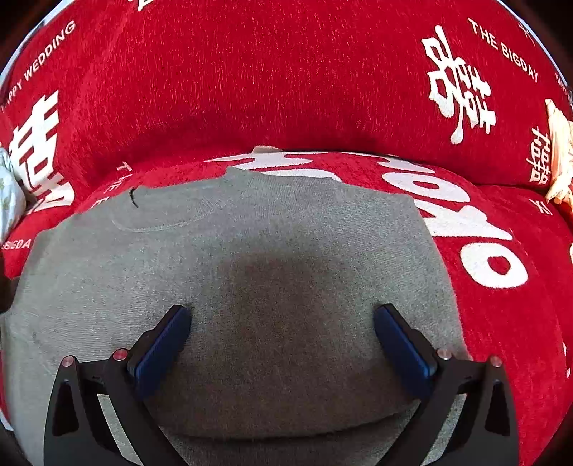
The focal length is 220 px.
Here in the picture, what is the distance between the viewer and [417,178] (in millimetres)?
245

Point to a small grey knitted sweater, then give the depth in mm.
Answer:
(251, 258), 143 mm

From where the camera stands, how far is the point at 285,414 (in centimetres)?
7.7

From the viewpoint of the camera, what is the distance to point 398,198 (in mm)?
183

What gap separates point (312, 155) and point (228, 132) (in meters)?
0.120

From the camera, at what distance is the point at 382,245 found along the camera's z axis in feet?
0.474

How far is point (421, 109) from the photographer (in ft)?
0.698

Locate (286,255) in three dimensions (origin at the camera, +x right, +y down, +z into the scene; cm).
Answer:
(0.4, 0.7, 14.4)

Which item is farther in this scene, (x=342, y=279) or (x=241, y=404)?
(x=342, y=279)

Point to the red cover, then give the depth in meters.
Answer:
(287,90), 0.214 meters

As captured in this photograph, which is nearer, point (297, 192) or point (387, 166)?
point (297, 192)

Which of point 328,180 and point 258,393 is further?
point 328,180

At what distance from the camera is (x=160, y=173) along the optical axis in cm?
27.9

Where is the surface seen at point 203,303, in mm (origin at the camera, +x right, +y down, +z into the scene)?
(-45, 35, 121)

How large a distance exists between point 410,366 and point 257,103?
0.283m

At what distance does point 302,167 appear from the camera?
0.252 metres

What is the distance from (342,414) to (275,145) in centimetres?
30.2

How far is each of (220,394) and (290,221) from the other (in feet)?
0.411

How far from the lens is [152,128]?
238mm
